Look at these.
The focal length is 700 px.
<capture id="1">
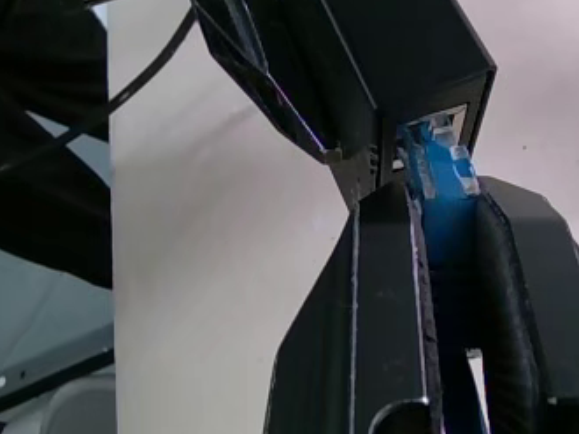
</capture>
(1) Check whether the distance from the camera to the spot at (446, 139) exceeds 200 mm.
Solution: no
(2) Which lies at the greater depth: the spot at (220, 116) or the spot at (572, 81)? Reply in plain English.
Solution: The farther one is the spot at (220, 116).
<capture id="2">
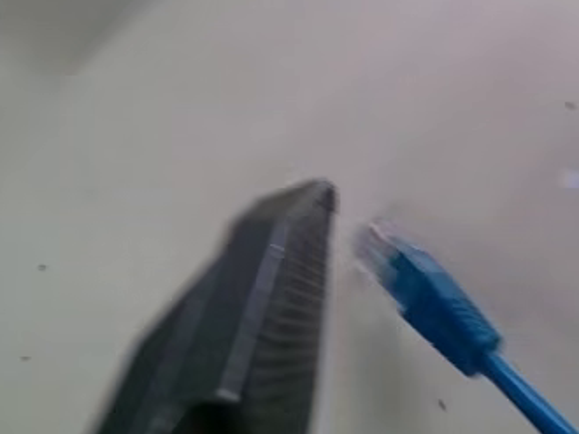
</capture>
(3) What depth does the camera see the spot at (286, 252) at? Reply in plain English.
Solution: I'd say 77 mm.
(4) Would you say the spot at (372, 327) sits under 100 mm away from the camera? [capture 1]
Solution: yes
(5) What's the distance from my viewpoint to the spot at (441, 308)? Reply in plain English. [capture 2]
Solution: It's about 122 mm away.
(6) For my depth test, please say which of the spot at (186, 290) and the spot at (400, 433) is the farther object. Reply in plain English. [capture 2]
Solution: The spot at (400, 433) is deeper.
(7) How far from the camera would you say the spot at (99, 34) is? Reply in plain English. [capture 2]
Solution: Roughly 198 mm.
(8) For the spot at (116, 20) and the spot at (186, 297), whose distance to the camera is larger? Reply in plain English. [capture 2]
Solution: The spot at (116, 20) is more distant.
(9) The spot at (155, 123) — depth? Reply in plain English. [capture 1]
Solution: That's 327 mm.
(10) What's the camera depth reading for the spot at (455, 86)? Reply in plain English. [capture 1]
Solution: Approximately 92 mm.
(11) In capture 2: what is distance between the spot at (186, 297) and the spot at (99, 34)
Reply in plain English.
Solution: Around 143 mm, point to point.
